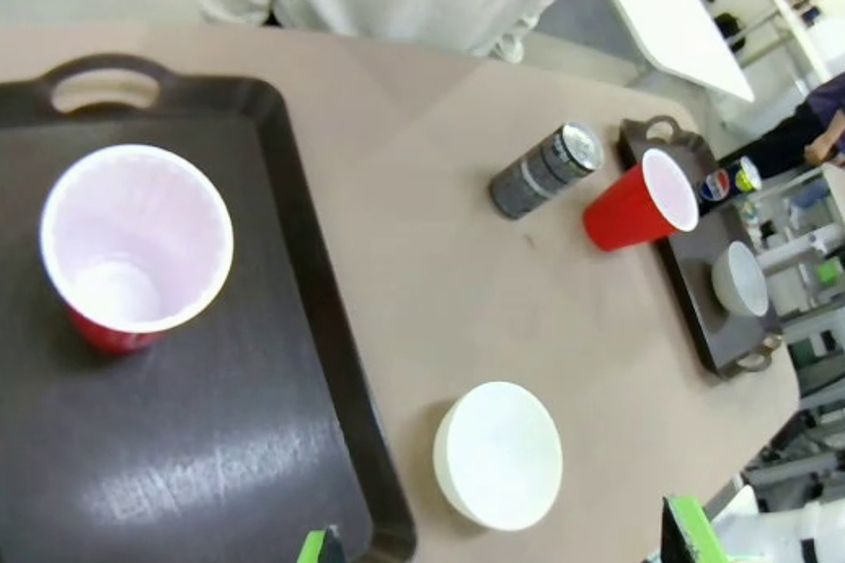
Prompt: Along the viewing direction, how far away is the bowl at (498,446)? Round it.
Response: 0.44 m

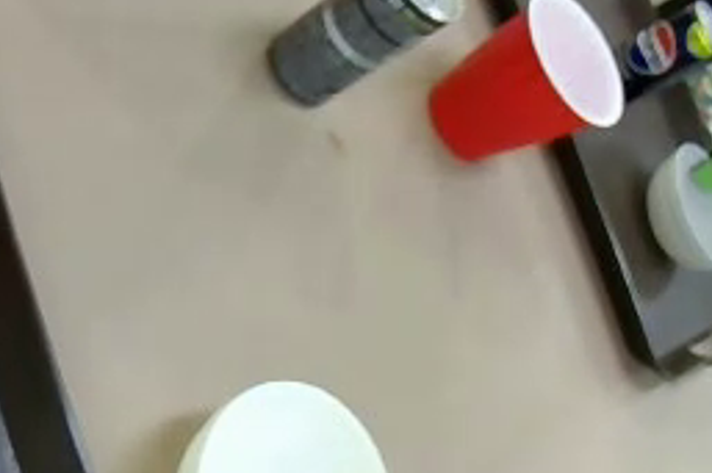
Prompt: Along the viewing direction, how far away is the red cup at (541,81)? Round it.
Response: 0.59 m

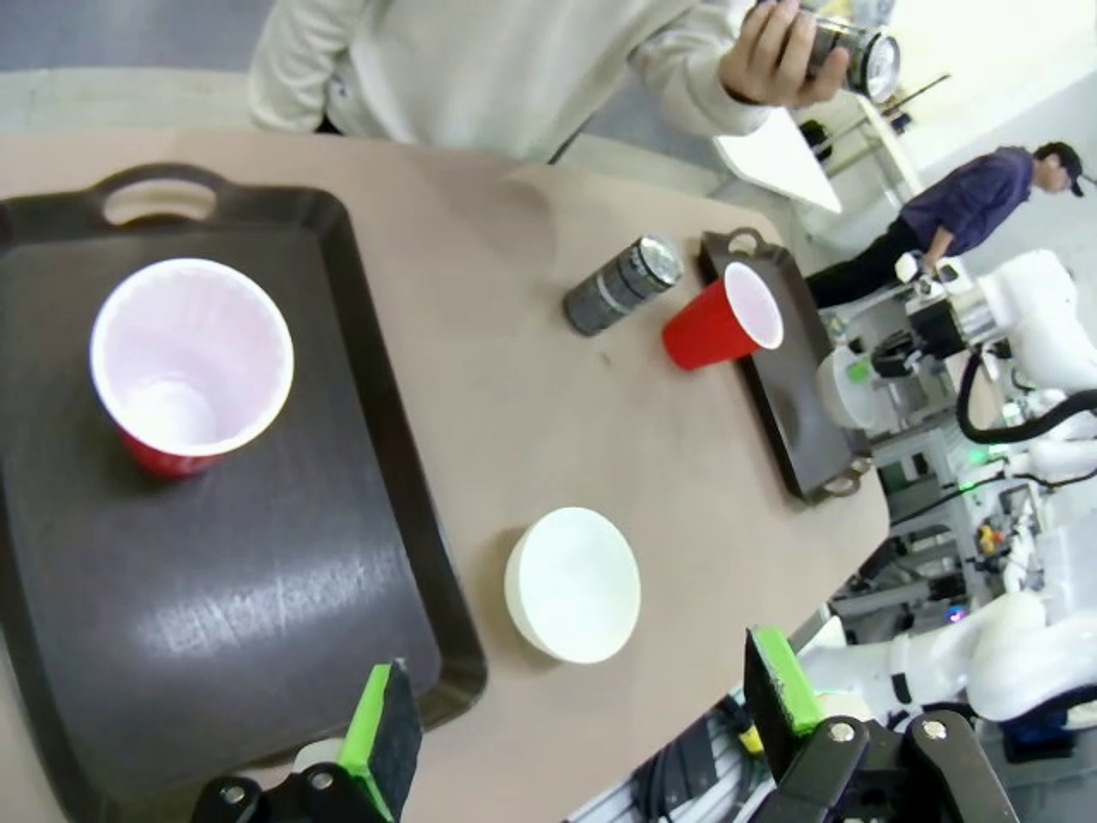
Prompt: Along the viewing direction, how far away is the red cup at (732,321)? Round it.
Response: 0.59 m

